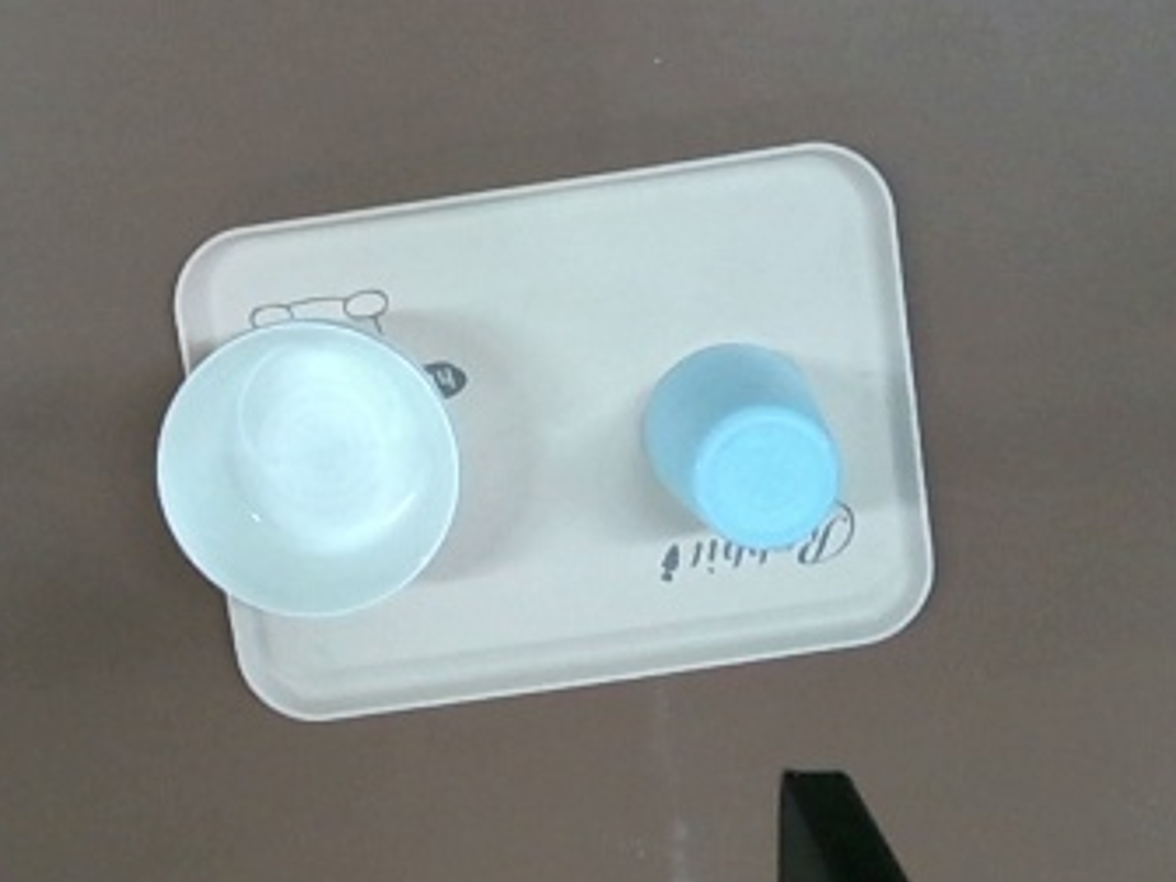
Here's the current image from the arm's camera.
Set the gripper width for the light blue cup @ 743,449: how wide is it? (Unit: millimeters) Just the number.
63
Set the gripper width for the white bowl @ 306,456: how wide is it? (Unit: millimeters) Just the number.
119
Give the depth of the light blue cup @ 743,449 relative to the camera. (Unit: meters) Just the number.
0.501
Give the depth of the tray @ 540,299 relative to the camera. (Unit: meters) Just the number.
0.580
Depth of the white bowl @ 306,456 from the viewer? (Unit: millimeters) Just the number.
574
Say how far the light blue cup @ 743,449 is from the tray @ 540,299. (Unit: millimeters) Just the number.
119
